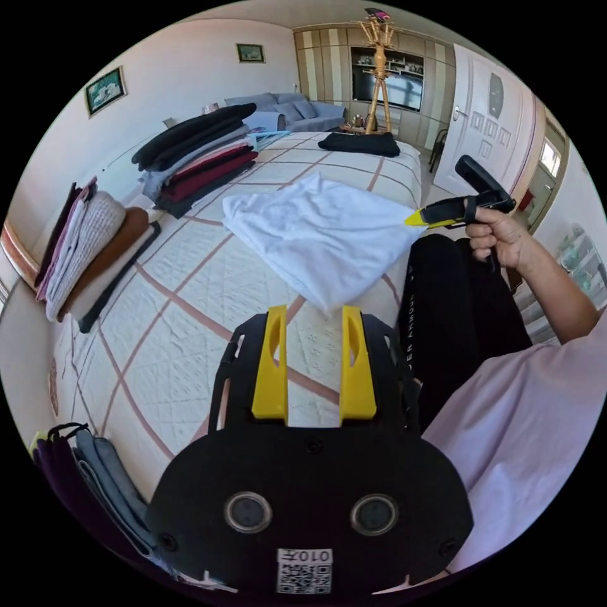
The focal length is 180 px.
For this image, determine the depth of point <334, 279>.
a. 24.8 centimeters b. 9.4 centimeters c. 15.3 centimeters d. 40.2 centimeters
a
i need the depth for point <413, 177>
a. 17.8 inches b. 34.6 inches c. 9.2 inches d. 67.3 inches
a
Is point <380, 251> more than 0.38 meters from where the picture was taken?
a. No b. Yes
a
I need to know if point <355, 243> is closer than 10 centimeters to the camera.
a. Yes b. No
b
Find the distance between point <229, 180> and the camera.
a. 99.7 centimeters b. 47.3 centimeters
b
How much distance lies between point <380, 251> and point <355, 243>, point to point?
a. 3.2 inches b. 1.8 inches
b
